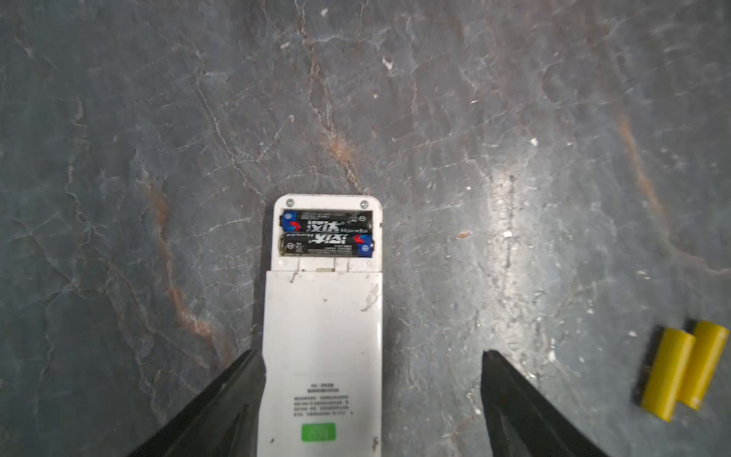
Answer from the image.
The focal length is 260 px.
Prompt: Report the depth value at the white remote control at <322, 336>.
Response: 0.118 metres

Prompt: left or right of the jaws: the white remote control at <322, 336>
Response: Left

